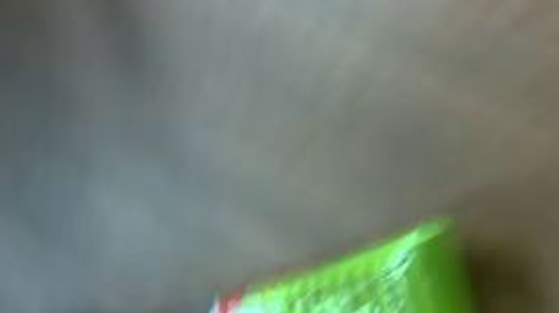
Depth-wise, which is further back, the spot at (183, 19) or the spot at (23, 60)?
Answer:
The spot at (23, 60).
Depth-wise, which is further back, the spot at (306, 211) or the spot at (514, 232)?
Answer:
The spot at (306, 211).
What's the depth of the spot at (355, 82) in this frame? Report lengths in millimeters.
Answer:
176 millimeters.
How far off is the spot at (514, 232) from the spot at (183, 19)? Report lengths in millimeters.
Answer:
112 millimeters.
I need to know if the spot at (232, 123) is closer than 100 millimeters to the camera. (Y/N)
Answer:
N.
